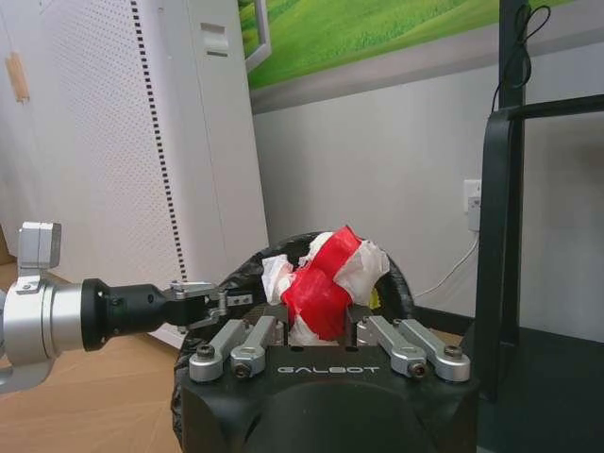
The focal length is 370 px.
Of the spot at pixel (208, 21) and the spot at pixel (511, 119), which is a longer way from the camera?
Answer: The spot at pixel (208, 21)
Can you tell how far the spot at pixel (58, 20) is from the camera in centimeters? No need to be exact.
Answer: 102 centimeters
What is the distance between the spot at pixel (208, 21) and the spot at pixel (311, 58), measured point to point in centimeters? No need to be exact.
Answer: 36 centimeters
